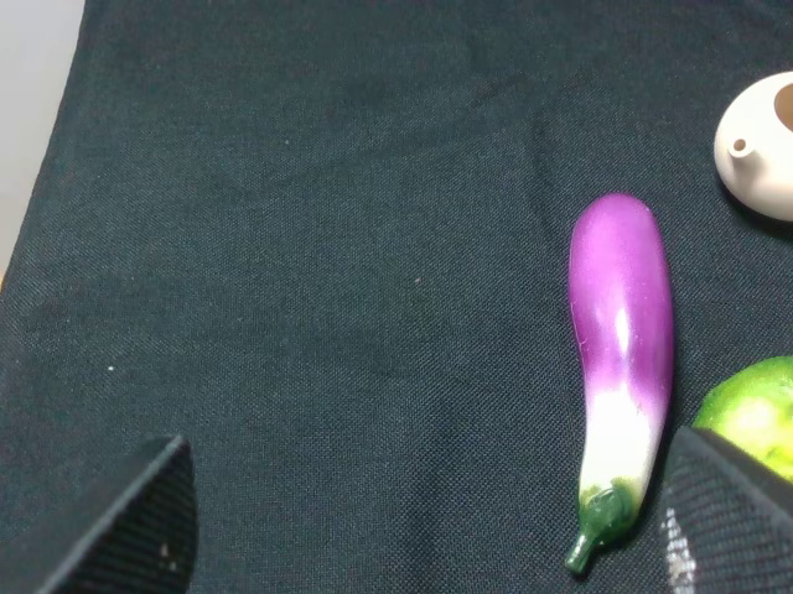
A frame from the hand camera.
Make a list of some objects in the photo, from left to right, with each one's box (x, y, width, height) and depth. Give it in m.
- purple eggplant: [566, 194, 108, 379], 0.367 m
- green round vegetable: [694, 356, 99, 127], 0.324 m
- white ceramic teapot: [714, 72, 79, 148], 0.403 m

